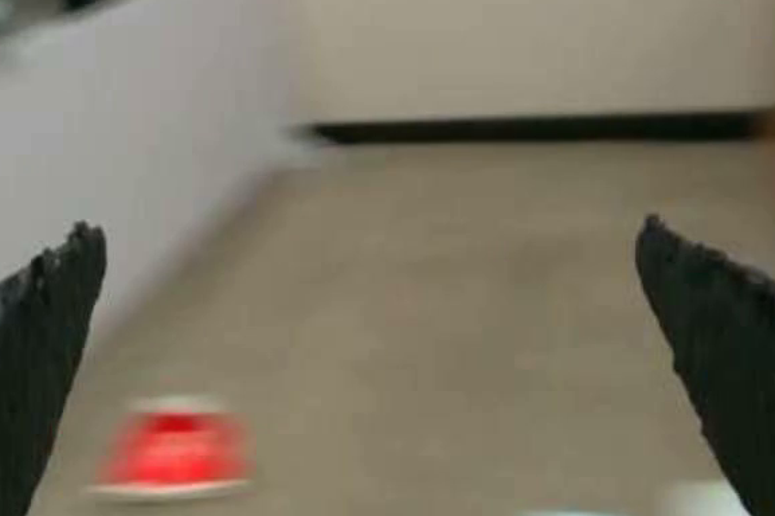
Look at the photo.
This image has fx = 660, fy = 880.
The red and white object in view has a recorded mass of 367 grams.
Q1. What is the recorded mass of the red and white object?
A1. 367 grams.

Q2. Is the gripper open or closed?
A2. The gripper is open.

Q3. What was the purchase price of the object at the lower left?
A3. The photo cannot show its price.

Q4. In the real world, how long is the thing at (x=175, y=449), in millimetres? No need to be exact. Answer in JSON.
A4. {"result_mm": 185}

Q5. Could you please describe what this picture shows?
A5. The blurry picture shows two dark, rough-edged gripper fingers at either side of a brownish-grey surface, with a red and white object at the lower left, pale objects partly visible at the bottom edge, and light-coloured walls beyond.

